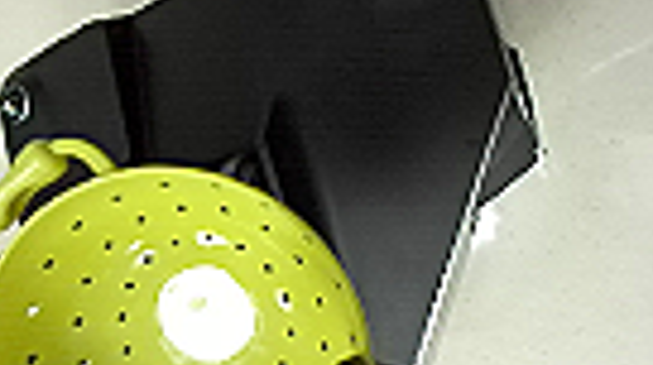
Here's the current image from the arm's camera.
### Depth reading at the spot at pixel column 218, row 256?
6.0 inches

### Depth reading at the spot at pixel column 444, row 88?
15.7 inches

### Depth reading at the spot at pixel column 160, row 280?
6.1 inches

### Depth reading at the spot at pixel column 79, row 314?
5.6 inches

### Depth reading at the spot at pixel column 69, row 348?
5.4 inches

### Depth reading at the spot at pixel column 559, row 88?
25.3 inches

### How far away does the spot at pixel column 540, row 199 sit from the point where this was shot?
26.3 inches

### Find the real distance, not the image one, between the spot at pixel column 160, row 280 and the spot at pixel column 79, row 314.
1.1 inches

